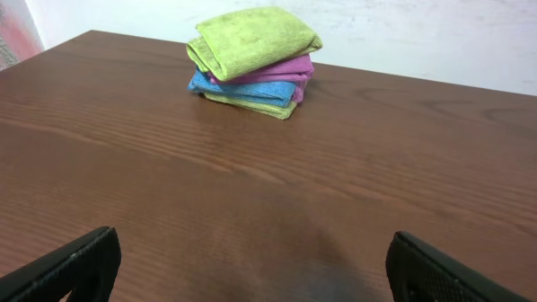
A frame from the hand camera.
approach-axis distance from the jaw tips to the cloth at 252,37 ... 34.5cm
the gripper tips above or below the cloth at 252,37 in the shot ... below
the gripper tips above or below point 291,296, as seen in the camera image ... above
